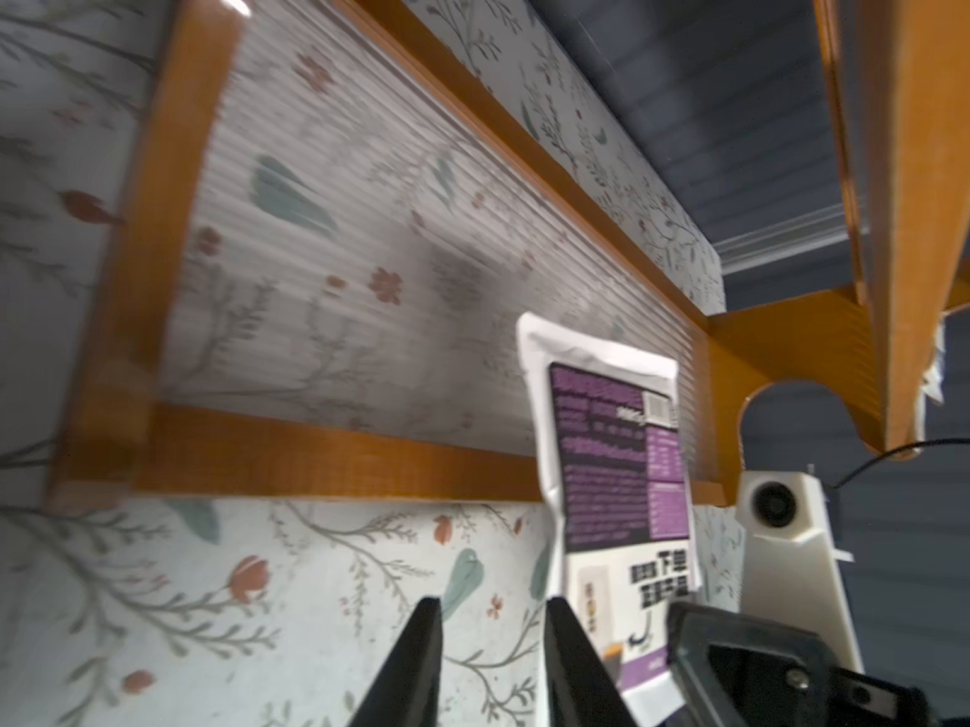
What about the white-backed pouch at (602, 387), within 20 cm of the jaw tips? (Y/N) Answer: Y
